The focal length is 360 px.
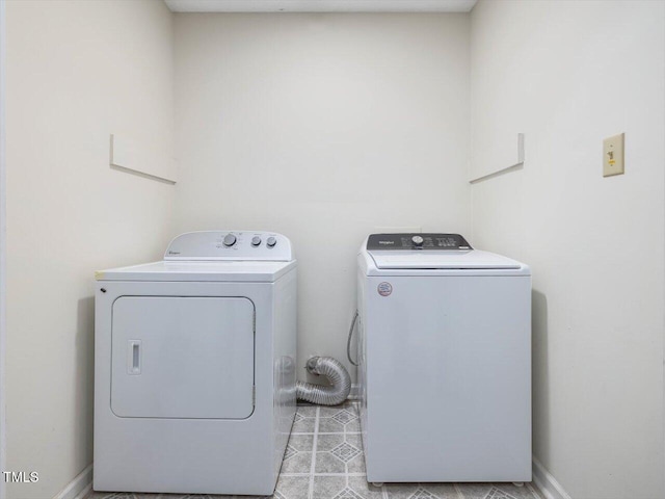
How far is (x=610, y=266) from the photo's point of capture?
1027 mm

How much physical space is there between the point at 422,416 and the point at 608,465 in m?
0.54

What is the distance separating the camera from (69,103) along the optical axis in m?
1.25

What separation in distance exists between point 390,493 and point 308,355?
92cm

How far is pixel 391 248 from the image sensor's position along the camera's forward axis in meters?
1.85

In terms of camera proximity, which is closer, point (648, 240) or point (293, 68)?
point (648, 240)

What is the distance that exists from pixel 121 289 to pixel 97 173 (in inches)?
19.3

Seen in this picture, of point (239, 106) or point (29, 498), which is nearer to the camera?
point (29, 498)

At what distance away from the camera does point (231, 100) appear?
6.93 ft

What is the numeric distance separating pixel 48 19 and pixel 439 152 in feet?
6.00

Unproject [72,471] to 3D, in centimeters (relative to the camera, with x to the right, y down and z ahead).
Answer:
(-92, 78, 126)

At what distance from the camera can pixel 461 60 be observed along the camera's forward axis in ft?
6.93

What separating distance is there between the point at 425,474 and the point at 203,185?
182 centimetres

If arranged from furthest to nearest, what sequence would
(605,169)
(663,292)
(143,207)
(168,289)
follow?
(143,207) > (168,289) > (605,169) > (663,292)

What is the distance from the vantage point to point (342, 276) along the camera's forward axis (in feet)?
6.98

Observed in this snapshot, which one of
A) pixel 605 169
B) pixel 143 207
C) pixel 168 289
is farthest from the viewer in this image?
pixel 143 207

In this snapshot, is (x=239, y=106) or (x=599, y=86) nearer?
(x=599, y=86)

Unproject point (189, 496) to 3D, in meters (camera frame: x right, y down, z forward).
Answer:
(-0.52, 0.89, 1.30)

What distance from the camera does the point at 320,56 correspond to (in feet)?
6.88

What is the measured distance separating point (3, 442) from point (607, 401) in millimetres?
1440

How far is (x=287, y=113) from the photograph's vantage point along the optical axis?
2.11m

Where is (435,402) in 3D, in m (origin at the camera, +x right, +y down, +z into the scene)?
(0.37, 0.55, 1.30)

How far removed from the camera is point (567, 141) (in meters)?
1.21
